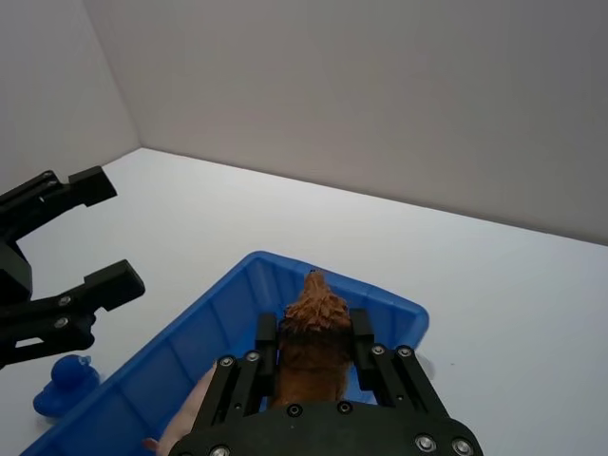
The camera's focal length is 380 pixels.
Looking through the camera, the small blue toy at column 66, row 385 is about 321 mm away.
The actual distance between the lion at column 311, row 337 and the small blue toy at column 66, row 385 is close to 285 mm.
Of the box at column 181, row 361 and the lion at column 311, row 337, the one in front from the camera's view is the lion.
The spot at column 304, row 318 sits 150 mm from the camera.
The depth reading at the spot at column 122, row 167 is 777 mm.
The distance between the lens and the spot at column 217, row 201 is 604 mm.
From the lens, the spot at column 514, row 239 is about 425 mm away.
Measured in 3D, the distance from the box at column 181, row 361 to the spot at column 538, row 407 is 279 mm.
